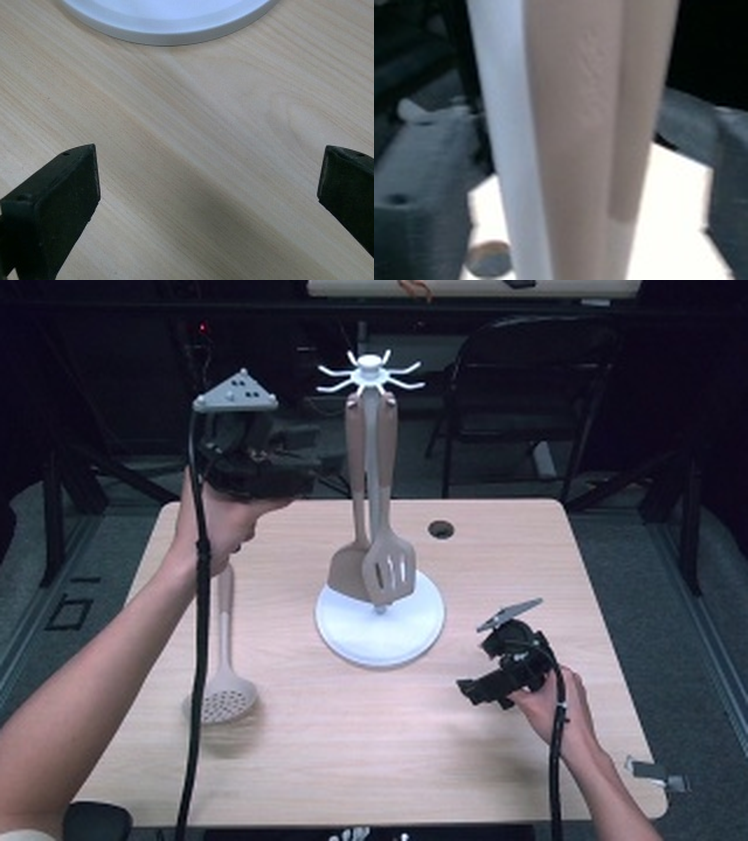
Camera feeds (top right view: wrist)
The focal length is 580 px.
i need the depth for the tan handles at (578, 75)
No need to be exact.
It's about 11 cm away.

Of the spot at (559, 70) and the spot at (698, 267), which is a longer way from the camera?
Looks like the spot at (698, 267).

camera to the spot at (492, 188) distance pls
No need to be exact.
Maybe 65 cm.

